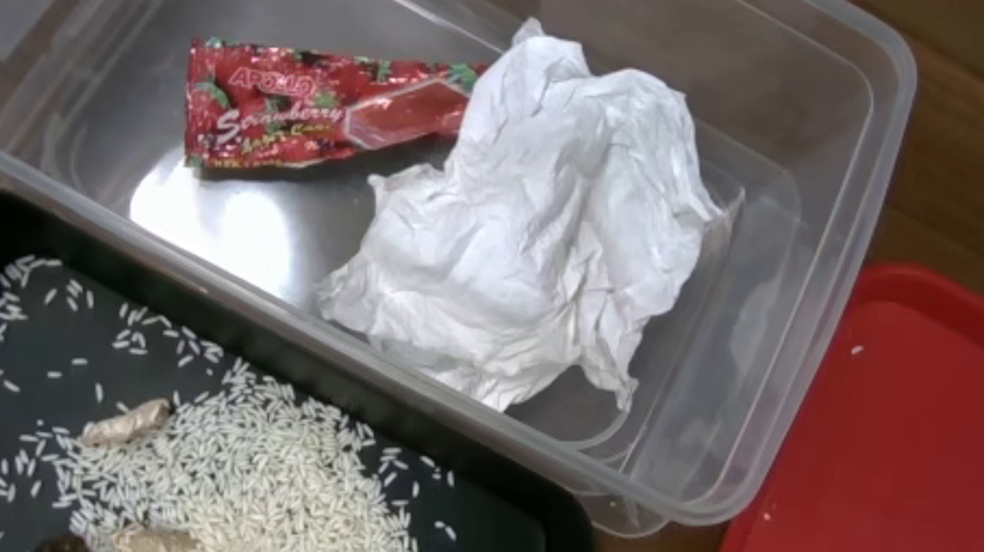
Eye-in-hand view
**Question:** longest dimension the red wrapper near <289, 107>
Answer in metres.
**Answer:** 0.11 metres

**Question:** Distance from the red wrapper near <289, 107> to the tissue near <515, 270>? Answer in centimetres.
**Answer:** 13 centimetres

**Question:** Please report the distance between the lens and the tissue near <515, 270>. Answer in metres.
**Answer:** 0.27 metres

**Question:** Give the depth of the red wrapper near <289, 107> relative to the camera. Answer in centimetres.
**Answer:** 30 centimetres

